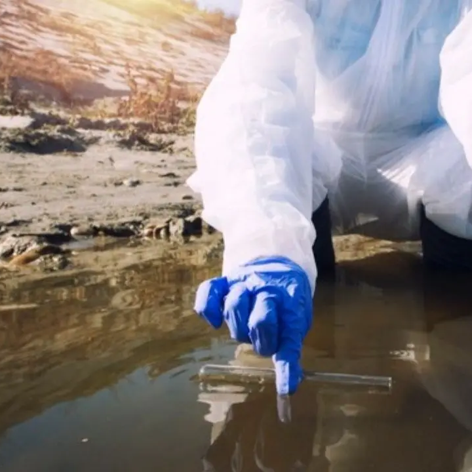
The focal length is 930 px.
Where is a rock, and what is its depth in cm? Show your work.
Pixel: (35, 254)
Endpoints: (8, 263), (58, 246)
Apparent size = √((58 − 8)² + (263 − 246)²) = 53 px
Actual size ≈ 8.4 cm
Distance from the camera = focal length × actual size ÷ apparent size = 930 × 8.4 ÷ 53 = 147.4 cm
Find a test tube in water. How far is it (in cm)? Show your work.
Pixel: (308, 375)
Endpoints: (199, 370), (391, 383)
Apparent size = √((391 − 199)² + (383 − 370)²) = 192 px
Actual size ≈ 17.7 cm
Distance from the camera = focal length × actual size ÷ apparent size = 930 × 17.7 ÷ 192 = 85.7 cm
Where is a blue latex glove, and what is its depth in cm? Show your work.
Pixel: (263, 312)
Endpoints: (231, 273), (302, 375)
Apparent size = √((302 − 231)² + (375 − 273)²) = 124 px
Actual size ≈ 10.1 cm
Distance from the camera = focal length × actual size ÷ apparent size = 930 × 10.1 ÷ 124 = 75.8 cm
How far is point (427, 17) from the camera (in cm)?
118.0
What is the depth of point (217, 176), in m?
0.89
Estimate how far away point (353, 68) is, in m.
1.19
